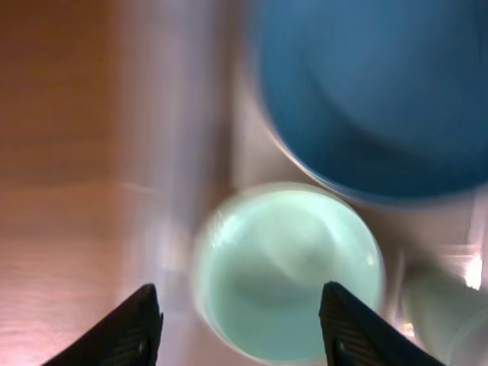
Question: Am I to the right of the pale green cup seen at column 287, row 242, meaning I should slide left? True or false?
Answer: false

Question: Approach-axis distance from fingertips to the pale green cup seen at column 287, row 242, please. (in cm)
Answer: ~16.2 centimeters

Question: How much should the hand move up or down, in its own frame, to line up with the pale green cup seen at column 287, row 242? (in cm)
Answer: 9.8 centimeters down

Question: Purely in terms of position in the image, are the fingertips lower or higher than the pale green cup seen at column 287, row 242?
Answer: lower

